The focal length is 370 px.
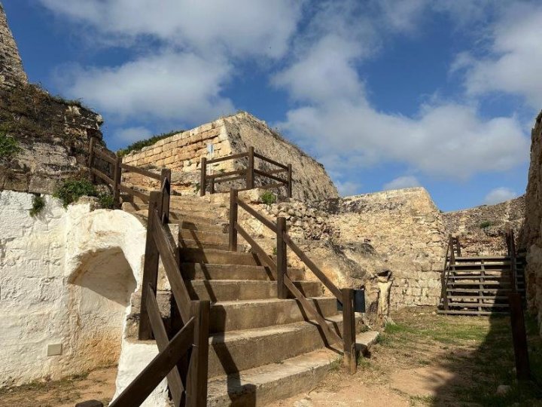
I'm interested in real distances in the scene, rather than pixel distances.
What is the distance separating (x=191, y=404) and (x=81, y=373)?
13.7ft

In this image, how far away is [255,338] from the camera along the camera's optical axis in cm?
365

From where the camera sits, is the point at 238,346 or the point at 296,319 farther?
the point at 296,319

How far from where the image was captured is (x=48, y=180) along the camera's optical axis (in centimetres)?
567

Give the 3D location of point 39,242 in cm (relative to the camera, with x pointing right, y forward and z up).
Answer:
(-334, 540, -56)

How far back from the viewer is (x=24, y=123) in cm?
602

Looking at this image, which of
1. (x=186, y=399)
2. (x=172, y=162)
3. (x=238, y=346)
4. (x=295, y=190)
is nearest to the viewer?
(x=186, y=399)

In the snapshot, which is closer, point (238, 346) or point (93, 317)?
point (238, 346)

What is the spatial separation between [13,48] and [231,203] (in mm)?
8512

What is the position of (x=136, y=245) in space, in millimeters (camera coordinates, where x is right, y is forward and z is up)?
(-1552, 4328, -483)

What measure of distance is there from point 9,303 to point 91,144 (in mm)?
2817

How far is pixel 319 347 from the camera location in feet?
14.9

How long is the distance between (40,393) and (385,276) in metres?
5.73

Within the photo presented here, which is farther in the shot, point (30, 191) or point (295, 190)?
point (295, 190)

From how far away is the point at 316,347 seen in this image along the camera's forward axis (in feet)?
14.7

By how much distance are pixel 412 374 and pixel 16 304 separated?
516cm

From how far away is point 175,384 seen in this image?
98.6 inches

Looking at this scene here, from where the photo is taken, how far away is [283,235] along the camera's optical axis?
487cm

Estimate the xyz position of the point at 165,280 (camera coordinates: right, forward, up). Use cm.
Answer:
(-104, 372, -77)

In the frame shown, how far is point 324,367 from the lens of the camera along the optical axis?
387 centimetres

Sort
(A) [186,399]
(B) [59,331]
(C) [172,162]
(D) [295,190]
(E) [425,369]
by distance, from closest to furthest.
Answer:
(A) [186,399], (E) [425,369], (B) [59,331], (C) [172,162], (D) [295,190]

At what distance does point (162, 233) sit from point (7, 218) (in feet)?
10.6

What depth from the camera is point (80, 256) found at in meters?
5.38
